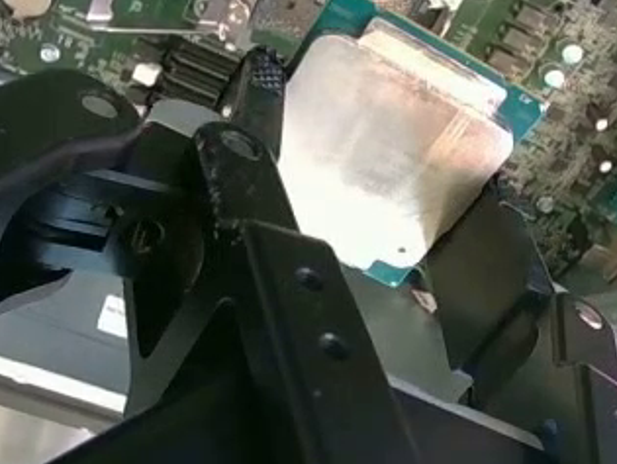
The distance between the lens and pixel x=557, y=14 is 302 mm.
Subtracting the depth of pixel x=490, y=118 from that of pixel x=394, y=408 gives -66 mm.
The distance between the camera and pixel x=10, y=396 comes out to 225 mm.
